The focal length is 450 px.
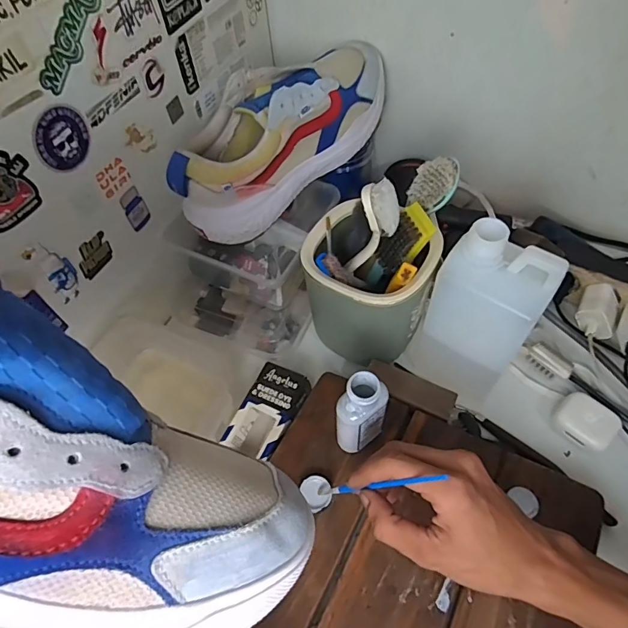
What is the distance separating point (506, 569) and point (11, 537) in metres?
0.29

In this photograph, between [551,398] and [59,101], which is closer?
[59,101]

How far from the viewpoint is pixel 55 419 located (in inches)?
6.19

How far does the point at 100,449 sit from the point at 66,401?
0.02 meters

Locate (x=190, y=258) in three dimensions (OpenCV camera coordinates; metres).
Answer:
(-0.153, -0.069, 0.559)

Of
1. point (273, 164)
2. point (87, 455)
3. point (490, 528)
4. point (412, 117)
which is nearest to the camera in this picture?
point (87, 455)

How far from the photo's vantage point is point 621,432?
461 millimetres

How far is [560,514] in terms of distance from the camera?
392 millimetres

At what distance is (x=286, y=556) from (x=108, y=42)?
16.18 inches

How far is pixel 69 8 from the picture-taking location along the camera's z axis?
13.36 inches

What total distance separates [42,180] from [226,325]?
24.2cm

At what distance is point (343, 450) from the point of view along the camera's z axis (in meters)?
0.43

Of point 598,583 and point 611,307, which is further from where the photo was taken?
point 611,307

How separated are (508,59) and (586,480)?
0.45m

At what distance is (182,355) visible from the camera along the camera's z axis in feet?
1.63

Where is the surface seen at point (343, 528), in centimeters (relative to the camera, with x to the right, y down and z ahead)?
(2.6, 18.9, 39.9)

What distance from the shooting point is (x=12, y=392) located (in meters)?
0.15

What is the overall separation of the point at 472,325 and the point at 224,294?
313 millimetres

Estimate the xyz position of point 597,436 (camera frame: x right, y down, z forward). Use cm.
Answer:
(27.9, 12.0, 44.5)

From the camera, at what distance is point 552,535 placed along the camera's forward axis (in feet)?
1.04

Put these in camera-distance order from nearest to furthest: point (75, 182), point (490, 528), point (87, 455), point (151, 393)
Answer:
point (87, 455) < point (490, 528) < point (75, 182) < point (151, 393)

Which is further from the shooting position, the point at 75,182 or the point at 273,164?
the point at 273,164

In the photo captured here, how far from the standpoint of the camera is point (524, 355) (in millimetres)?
515
